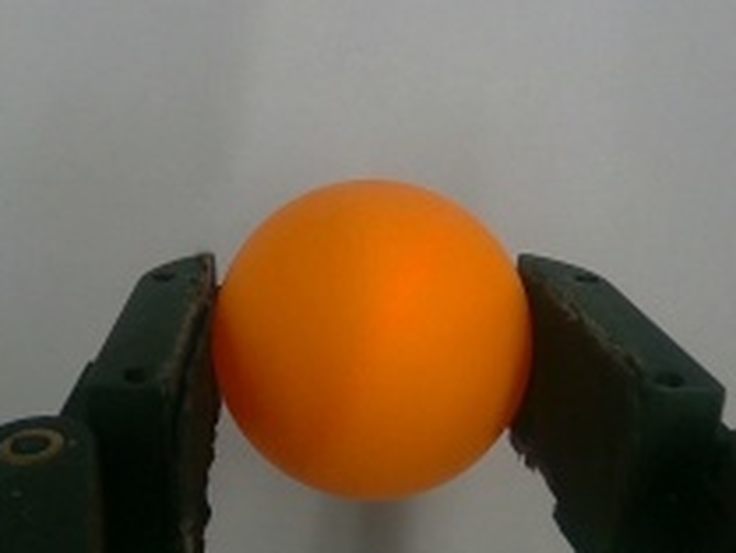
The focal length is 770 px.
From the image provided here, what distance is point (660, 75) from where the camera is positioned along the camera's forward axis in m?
0.155

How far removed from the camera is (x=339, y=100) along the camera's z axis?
0.157 meters

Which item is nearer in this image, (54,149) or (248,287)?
(248,287)

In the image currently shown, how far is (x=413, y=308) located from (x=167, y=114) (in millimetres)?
101

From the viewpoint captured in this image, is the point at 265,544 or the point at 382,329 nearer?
the point at 382,329

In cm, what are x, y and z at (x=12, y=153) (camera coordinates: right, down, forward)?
(-7.6, -2.6, 15.7)

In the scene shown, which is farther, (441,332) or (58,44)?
(58,44)

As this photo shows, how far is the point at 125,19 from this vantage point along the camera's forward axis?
160 mm

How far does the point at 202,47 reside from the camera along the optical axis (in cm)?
15.9

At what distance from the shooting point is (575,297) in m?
0.082

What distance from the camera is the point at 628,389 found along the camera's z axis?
0.067 metres

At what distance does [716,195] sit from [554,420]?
90mm

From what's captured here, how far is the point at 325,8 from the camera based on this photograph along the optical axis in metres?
0.159

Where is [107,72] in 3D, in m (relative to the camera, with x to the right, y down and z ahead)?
(-0.056, -0.044, 0.159)

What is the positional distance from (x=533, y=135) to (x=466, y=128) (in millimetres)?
13

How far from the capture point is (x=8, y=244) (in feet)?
0.508

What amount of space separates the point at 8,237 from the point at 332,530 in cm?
9.0

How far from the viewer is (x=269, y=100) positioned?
0.157 metres

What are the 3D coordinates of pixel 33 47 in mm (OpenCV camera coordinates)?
(-73, -50, 160)

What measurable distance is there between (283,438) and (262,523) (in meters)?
0.075

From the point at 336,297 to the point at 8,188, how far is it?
111 mm
